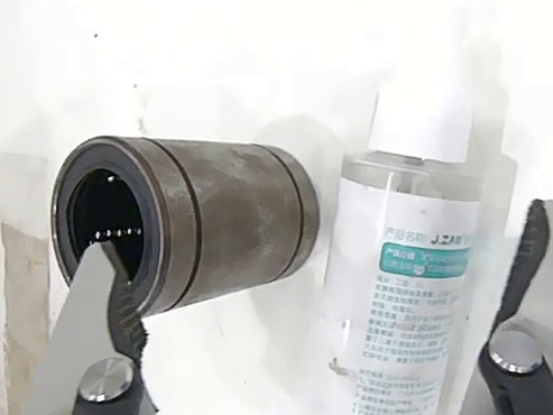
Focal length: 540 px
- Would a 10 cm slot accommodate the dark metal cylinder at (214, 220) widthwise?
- yes
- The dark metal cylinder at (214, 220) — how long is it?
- 8.0 cm
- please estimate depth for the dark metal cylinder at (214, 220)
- 14.7 cm
